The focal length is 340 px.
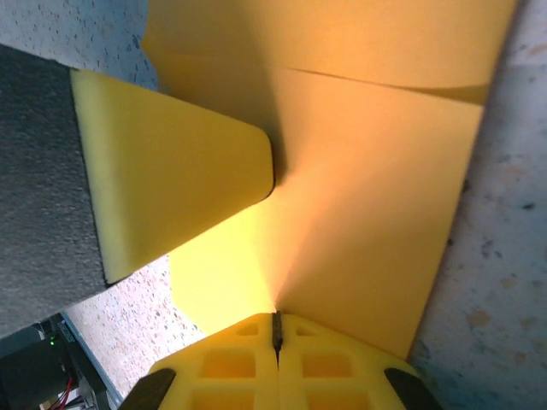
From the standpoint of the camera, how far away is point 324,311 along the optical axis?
0.261 feet

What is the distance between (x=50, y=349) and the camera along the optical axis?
35.8cm

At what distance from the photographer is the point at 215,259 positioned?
0.109m

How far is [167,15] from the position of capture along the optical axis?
95 millimetres

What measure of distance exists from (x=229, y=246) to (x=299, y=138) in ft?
0.144

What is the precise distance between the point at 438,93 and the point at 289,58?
3.1 centimetres

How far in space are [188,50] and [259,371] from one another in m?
0.082

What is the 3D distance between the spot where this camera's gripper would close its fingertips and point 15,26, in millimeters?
258

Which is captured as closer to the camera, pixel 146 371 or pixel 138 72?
pixel 138 72

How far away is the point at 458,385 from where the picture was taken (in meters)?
0.062

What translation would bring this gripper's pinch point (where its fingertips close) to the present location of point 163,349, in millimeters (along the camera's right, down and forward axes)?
(-59, 38, 78)

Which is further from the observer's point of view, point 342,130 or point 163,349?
point 163,349

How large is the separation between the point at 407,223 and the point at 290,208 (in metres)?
0.028

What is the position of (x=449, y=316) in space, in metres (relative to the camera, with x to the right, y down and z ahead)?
(0.031, 0.019, 0.060)

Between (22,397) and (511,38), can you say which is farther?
(22,397)

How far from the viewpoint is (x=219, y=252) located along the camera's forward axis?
0.106 m

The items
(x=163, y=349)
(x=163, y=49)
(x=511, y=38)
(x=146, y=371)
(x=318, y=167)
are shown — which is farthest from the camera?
(x=146, y=371)

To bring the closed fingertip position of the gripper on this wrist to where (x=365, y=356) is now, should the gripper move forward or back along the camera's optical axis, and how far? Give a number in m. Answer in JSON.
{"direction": "back", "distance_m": 0.026}

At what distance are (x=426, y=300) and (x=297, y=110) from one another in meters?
0.045

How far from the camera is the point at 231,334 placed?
0.077 metres

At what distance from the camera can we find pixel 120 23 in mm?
117

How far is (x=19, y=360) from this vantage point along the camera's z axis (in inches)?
13.41

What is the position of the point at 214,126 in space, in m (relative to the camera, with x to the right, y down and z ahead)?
(-0.011, -0.015, 0.063)

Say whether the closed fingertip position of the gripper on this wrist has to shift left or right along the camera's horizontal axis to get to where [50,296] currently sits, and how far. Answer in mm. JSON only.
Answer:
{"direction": "left", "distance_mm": 38}

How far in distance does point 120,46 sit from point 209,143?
0.087 metres

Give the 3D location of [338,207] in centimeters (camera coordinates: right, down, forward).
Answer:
(1.3, 0.0, 6.9)

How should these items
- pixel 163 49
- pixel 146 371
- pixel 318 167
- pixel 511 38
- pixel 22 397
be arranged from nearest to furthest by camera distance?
pixel 511 38, pixel 318 167, pixel 163 49, pixel 146 371, pixel 22 397
